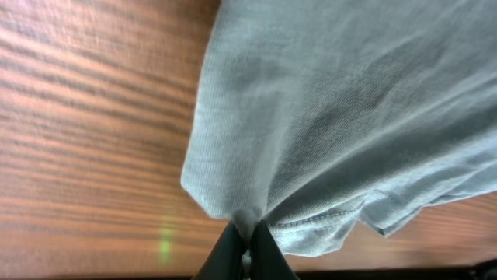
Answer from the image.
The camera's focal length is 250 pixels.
[INFO] the T-shirt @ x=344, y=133 approach depth from the fingertips: 0.4 inches
[INFO] the T-shirt side-to-side offset from the jaws: 1.4 inches to the right
[INFO] EE vertical move in image to aim at the T-shirt: up
